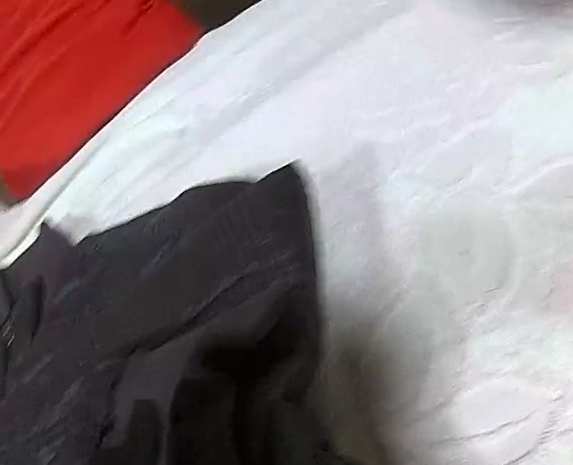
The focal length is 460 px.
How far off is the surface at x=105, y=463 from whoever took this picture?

It's roughly 3.2 inches from the lens.

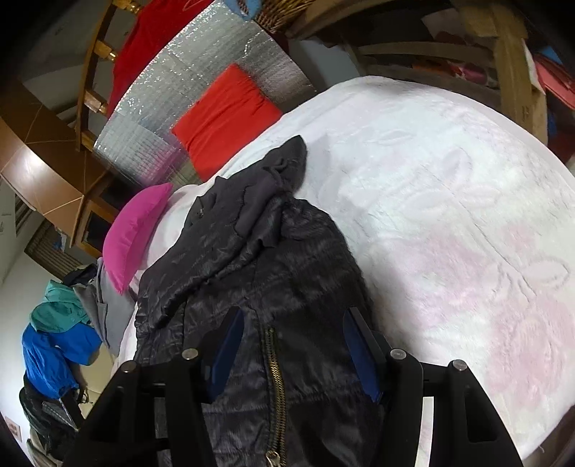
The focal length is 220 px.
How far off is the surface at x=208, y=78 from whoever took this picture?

It's roughly 25.9 inches from the lens.

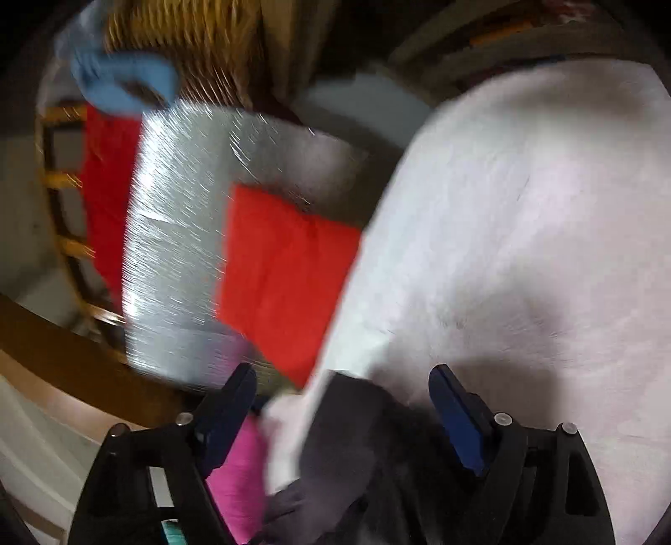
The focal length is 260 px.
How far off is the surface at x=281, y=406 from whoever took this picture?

It's roughly 21.5 inches from the lens.

